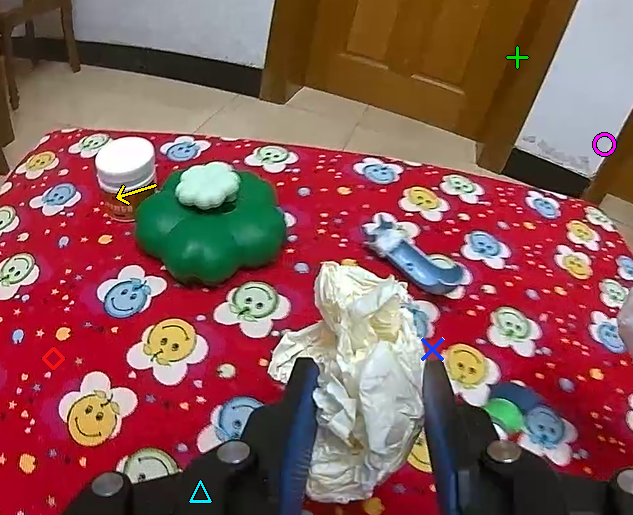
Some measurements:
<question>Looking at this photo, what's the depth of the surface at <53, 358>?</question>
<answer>roughly 190 mm</answer>
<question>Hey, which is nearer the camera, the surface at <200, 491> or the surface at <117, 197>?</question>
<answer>the surface at <200, 491></answer>
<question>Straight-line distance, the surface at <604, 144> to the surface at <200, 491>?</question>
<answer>roughly 1680 mm</answer>
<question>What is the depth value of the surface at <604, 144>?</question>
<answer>roughly 1277 mm</answer>
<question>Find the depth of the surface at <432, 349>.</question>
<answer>roughly 228 mm</answer>
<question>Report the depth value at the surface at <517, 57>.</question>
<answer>roughly 1296 mm</answer>
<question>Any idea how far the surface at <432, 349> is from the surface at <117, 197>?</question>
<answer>roughly 213 mm</answer>
